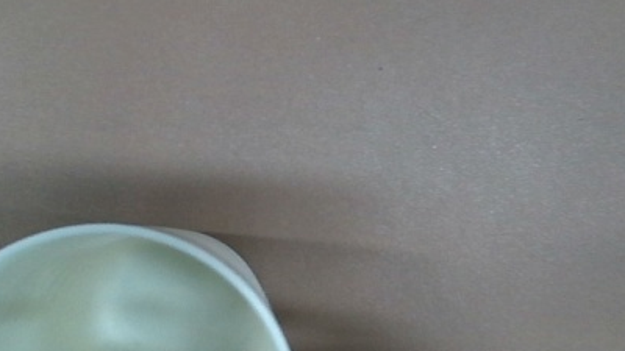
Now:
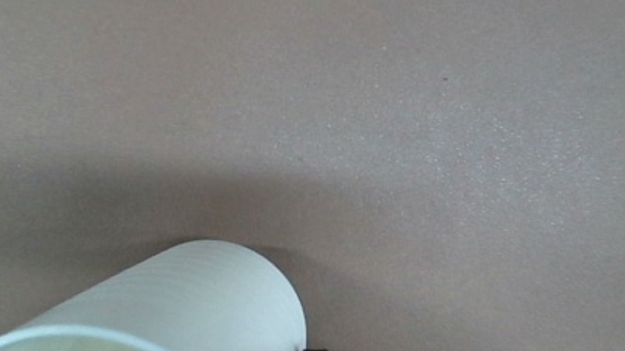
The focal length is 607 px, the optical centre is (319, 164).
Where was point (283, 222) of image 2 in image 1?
[219, 217]
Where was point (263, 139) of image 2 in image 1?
[197, 134]
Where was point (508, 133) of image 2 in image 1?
[445, 121]
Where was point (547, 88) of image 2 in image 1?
[483, 75]
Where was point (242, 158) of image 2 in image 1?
[176, 153]
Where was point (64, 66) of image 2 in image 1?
out of view
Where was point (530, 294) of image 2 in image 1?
[470, 282]
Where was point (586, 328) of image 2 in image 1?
[527, 315]
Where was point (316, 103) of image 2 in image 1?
[250, 96]
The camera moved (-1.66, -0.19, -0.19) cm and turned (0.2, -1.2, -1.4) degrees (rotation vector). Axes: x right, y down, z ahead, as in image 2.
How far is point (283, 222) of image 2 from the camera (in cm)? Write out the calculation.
Same point in image 1: (219, 217)
Lens distortion: small
With the camera's turn undone = (219, 217) rotated by (-0.2, 1.2, 1.4) degrees = (231, 217)
Shift in x = 231 - 283 = -52 px
Pixels from centre = 231 - 319 = -88 px
Depth = (focal length · move right - pixels from centre · move ahead) / shift = (607 · (-1.66) - (-88) · (-0.19)) / (-52) = (-1007.62 - 16.72) / (-52) = -1024.34 / (-52) = 19.7 cm
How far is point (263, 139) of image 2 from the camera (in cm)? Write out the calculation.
Same point in image 1: (197, 134)
Lens distortion: small
With the camera's turn undone = (197, 134) rotated by (-0.2, 1.2, 1.4) degrees = (211, 133)
Shift in x = 211 - 263 = -52 px
Pixels from centre = 211 - 319 = -108 px
Depth = (focal length · move right - pixels from centre · move ahead) / shift = (607 · (-1.66) - (-108) · (-0.19)) / (-52) = (-1007.62 - 20.52) / (-52) = -1028.14 / (-52) = 19.8 cm
